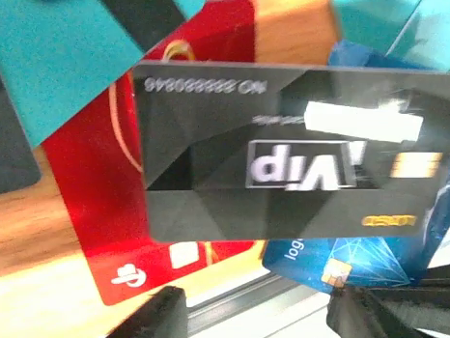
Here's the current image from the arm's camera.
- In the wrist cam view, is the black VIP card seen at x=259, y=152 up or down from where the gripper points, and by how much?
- Go 3.6 centimeters up.
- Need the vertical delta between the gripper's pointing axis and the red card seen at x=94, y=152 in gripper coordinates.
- Offset is 3.8 centimeters up.
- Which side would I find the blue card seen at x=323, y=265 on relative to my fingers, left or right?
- I'd say right.
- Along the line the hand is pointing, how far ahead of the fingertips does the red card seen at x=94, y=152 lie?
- 1.0 centimeters ahead.
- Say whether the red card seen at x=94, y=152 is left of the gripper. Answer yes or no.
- yes
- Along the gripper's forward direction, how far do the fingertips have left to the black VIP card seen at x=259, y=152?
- The black VIP card seen at x=259, y=152: 1.4 centimeters.
